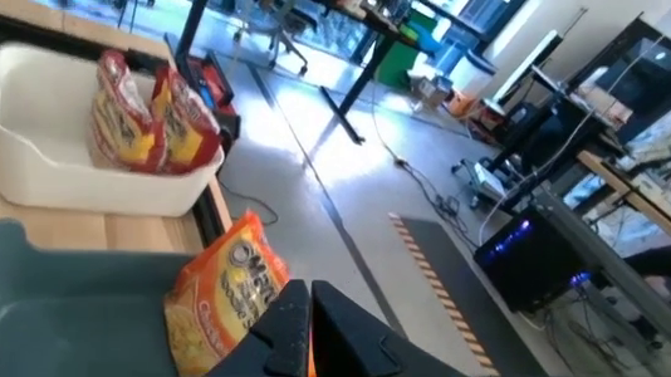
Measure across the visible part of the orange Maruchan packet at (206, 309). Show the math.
Physical size ≈ 10.7 cm
Edge pixels: (170, 346), (269, 247)
Size in the image = √((269 - 170)² + (346 - 247)²) = 140 px
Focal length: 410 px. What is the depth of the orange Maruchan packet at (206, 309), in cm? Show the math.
Depth = focal length · physical size / size in the image = 410 · 10.7 / 140 = 31.3 cm
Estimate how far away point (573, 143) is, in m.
2.739
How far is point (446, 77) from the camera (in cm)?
469.2
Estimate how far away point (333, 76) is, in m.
3.707
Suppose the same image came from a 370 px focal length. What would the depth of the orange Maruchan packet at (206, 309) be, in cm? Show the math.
Depth = focal length · physical size / size in the image = 370 · 10.7 / 140 = 28.3 cm
